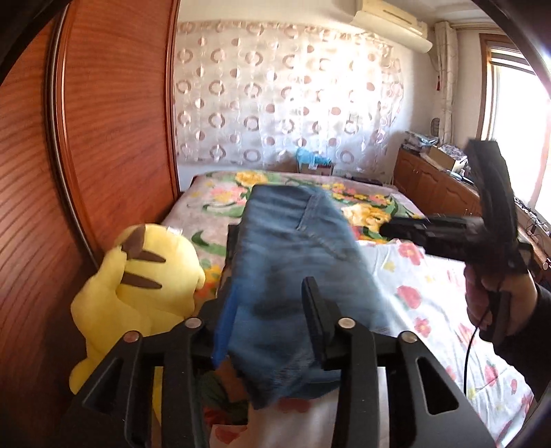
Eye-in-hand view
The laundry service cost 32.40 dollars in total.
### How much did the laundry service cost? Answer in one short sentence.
The laundry service cost 32.40 dollars.

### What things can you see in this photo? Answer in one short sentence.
I can see a yellow plush toy, a dark piece of cloth, flowery bedding, wooden furniture, a patterned curtain, a window and black grippers.

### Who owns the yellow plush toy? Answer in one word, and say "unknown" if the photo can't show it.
Unknown

### How far is the spot at pixel (x=125, y=139) from me, looking through this camera? Answer in a sentence.
It's 0.523 m away.

### which of the yellow plush toy at (x=144, y=292) and the wooden cabinet at (x=434, y=185) does the camera see from farther away
Answer in a sentence.
It's the wooden cabinet.

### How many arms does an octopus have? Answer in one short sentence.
An octopus has eight arms.

### Where along the depth axis is the wooden wardrobe at (x=103, y=138), counting from the camera? Tell me briefly.
Maybe 0.412 m.

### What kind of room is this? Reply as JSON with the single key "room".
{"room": "bedroom"}

### How far apart are the yellow plush toy at (x=144, y=292) and the wooden cabinet at (x=434, y=185) in real space, point to point? Tell me briefly.
About 1.976 m.

